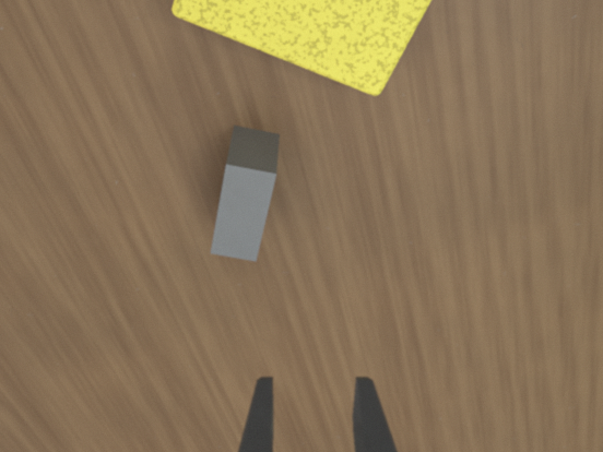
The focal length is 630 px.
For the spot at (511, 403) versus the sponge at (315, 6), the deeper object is the spot at (511, 403).
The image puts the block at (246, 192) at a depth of 34 cm.
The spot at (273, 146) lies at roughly 35 cm from the camera.
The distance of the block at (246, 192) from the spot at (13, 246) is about 18 cm.
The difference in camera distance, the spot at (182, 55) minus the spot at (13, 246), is -8 cm.
